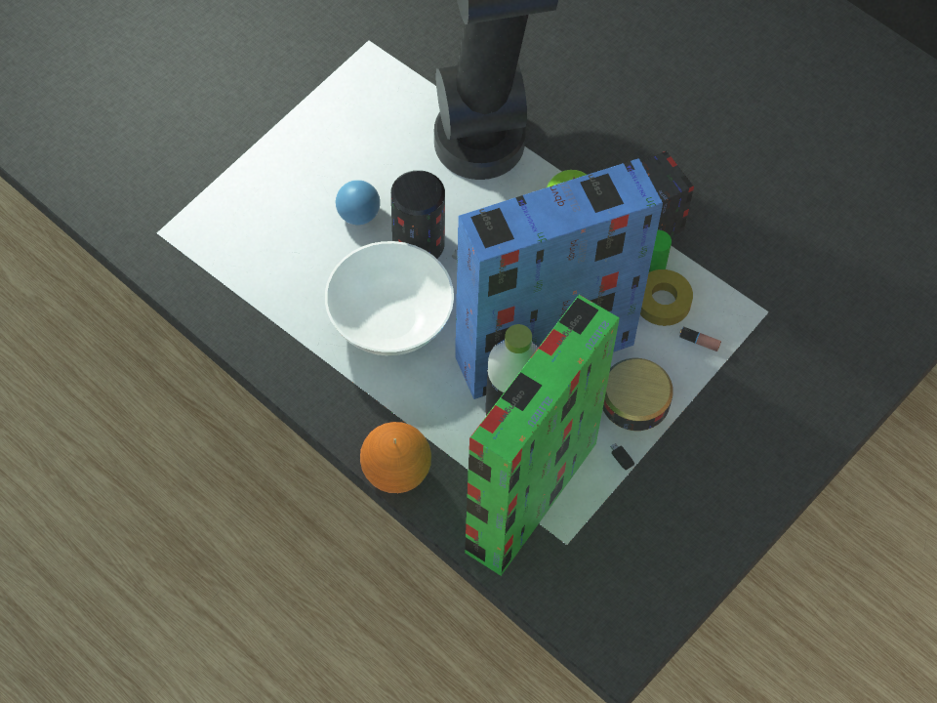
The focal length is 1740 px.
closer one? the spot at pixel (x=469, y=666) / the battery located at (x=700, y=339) That would be the battery located at (x=700, y=339).
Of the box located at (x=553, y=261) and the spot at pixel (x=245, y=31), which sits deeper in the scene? My answer is the spot at pixel (x=245, y=31).
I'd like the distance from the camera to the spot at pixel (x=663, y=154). Around 2.17 m.
